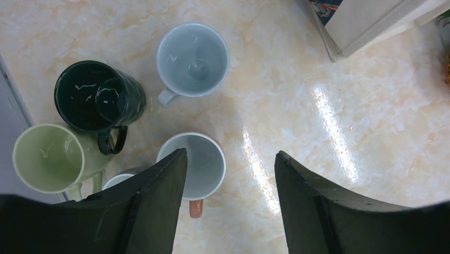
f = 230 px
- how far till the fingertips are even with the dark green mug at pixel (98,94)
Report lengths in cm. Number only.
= 18.3
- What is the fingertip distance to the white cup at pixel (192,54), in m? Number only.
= 0.215
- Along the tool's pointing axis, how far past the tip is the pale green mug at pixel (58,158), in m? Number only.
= 0.099
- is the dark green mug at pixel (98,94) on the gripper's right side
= No.
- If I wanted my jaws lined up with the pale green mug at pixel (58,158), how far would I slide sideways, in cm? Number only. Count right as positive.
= -25.3
